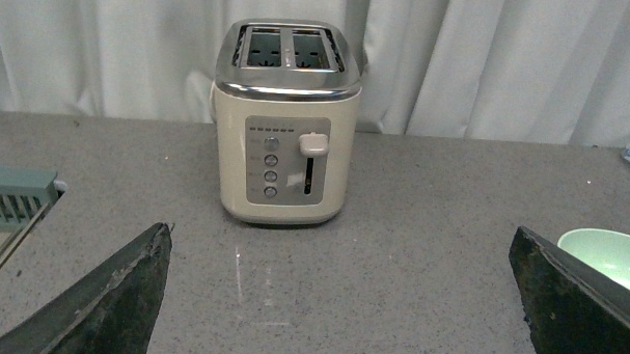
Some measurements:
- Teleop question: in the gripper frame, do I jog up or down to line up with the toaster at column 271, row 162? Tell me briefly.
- It's down.
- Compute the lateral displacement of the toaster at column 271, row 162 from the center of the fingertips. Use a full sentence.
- For the fingers to line up with the toaster at column 271, row 162, the hand should shift 3.6 cm left.
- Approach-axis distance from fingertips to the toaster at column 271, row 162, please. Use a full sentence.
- Ignoring sideways offset, the toaster at column 271, row 162 is ahead of the fingertips along the approach axis by 28.9 cm.
